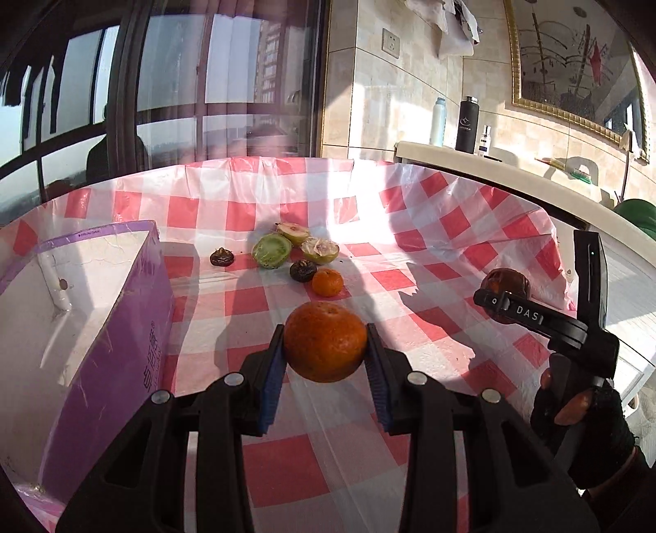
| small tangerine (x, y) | (x=327, y=282) |
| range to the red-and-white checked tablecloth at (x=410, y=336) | 284 mm. |
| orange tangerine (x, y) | (x=325, y=341) |
